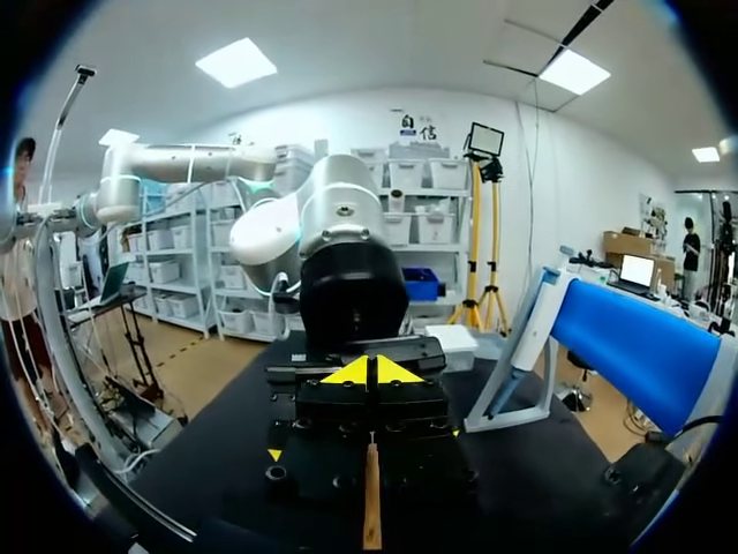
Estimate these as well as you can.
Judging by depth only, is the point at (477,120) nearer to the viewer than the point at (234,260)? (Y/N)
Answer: Y
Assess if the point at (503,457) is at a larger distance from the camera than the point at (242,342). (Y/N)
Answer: N
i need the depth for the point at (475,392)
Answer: around 0.41 meters
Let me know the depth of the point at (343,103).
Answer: around 2.14 meters
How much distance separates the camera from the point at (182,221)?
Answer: around 2.39 meters
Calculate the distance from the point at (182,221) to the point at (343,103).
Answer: around 2.44 meters
